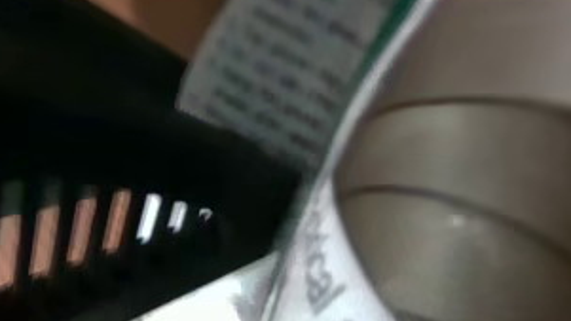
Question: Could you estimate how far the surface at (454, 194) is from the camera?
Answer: 0.072 metres.

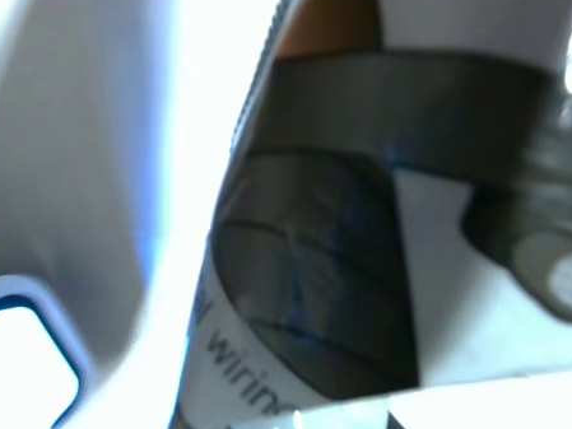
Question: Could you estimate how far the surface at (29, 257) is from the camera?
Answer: 0.223 metres.

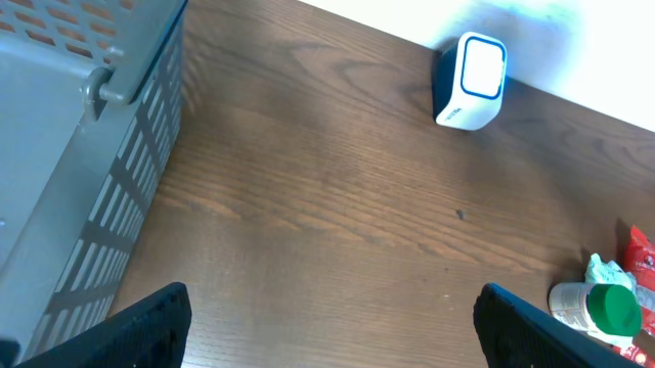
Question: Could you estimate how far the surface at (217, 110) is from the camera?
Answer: 0.424 metres.

